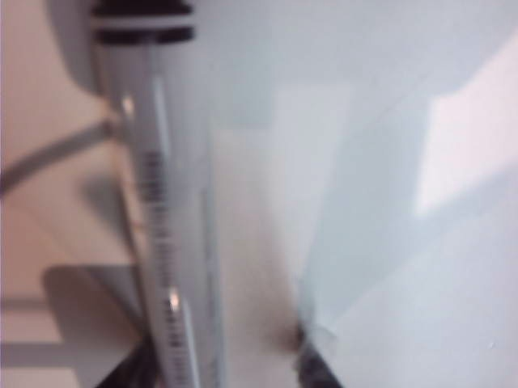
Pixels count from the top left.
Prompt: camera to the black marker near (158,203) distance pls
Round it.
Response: Approximately 7 centimetres

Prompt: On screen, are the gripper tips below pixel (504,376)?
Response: No

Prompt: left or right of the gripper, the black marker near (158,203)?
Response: Left

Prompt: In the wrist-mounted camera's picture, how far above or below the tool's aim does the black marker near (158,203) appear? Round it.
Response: 4 centimetres up

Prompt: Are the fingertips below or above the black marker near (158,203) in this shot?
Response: Below

